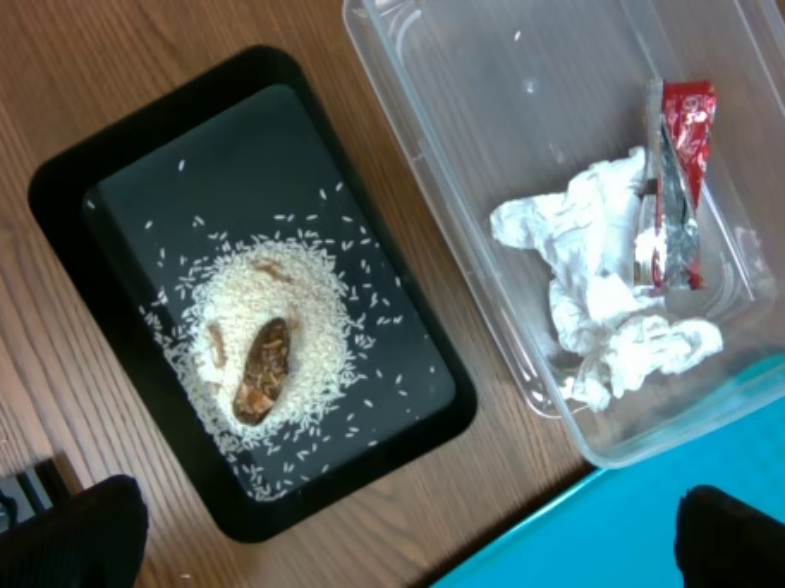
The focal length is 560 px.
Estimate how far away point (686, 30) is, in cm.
35.8
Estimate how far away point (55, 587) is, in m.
0.073
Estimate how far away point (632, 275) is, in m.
0.341
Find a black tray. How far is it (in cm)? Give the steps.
Location: (237, 126)
Endpoints: (147, 107), (359, 487)
Span in the image = √((359 - 147)² + (487 - 107)²) = 435 px
Physical span ≈ 28.2 cm
Distance from the camera = focal length × physical span / span in the image = 560 × 28.2 / 435 = 36.3 cm
